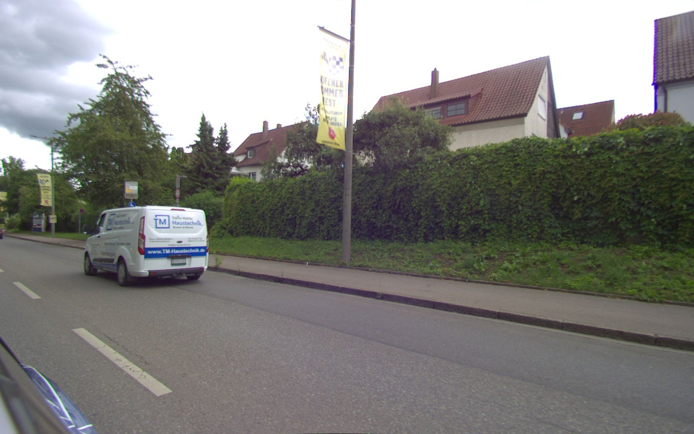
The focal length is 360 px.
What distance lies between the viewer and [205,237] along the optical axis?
8.54 metres

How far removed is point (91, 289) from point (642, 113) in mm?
16066

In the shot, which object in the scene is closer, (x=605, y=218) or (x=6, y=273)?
(x=605, y=218)

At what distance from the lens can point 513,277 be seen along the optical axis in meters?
8.58

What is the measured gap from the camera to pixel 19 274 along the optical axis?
34.4ft

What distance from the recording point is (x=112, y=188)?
89.8 ft

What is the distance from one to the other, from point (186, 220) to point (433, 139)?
9.02m

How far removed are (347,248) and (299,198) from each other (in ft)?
17.0

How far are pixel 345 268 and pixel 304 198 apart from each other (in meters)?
5.57

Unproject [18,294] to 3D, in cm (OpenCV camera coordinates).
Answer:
(-667, 158, 745)

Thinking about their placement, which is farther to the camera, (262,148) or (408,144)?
(262,148)

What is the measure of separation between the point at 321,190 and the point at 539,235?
8475mm

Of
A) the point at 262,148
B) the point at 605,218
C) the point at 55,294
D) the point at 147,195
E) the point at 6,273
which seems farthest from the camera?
the point at 262,148

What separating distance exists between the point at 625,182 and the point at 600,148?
1005 millimetres

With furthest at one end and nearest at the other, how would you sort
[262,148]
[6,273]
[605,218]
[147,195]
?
[262,148], [147,195], [6,273], [605,218]

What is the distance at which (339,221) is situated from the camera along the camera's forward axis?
14.7 m

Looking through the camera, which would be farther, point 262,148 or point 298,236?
point 262,148

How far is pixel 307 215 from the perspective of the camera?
1568 cm

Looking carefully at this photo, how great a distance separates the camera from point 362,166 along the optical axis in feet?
47.8

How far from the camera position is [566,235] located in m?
9.79

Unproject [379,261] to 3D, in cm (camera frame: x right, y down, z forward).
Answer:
(119, 140, 1134)

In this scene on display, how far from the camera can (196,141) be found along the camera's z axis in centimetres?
2874

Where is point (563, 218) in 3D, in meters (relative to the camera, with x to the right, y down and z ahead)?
(6.04, 0.06, 9.82)
